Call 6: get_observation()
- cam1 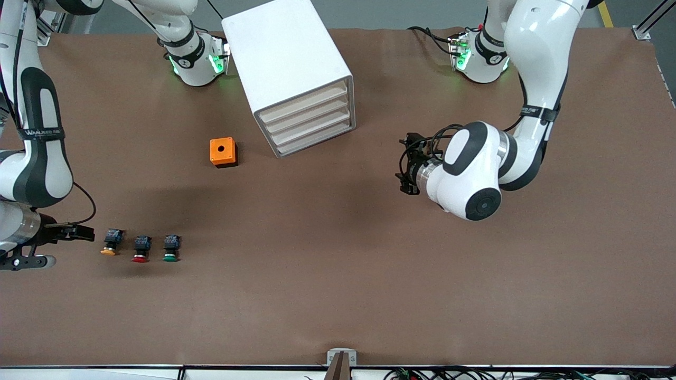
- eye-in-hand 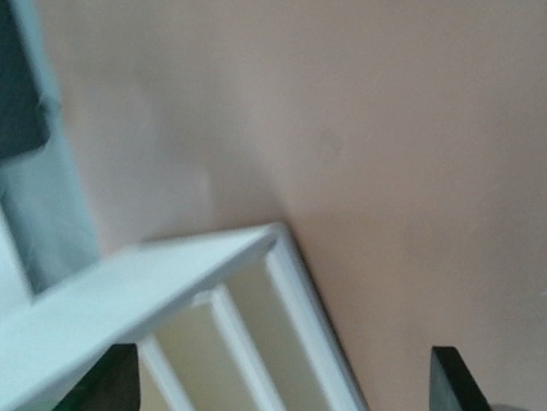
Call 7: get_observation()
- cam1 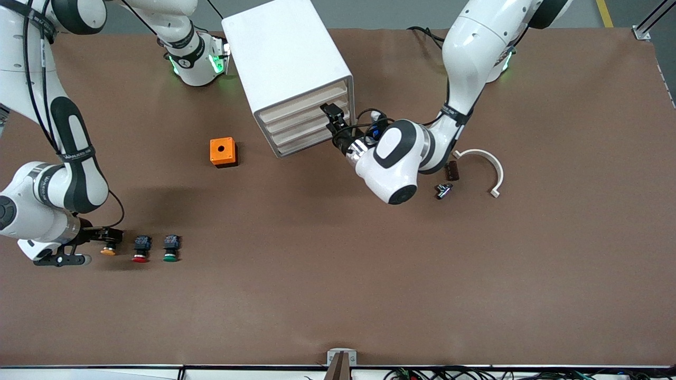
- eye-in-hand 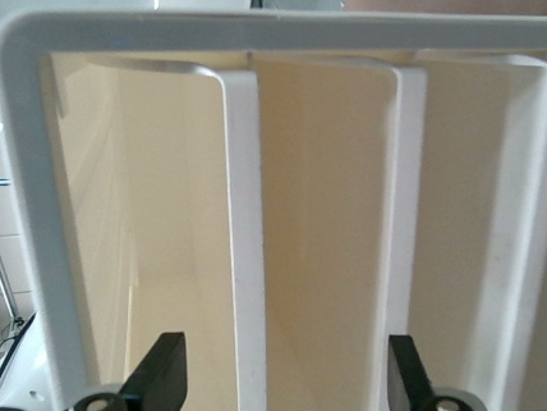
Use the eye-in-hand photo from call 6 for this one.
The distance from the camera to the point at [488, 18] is 25.9 cm.
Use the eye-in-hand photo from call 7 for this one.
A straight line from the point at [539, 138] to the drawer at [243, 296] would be 14.3 cm long.
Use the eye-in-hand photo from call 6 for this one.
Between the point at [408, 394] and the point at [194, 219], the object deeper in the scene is the point at [194, 219].
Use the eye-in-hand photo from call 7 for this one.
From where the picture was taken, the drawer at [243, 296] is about 19.6 cm away.
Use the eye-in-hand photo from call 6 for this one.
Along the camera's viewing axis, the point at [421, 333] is 39.7 cm out.
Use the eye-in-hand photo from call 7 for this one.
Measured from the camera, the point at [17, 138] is 14.9 cm away.
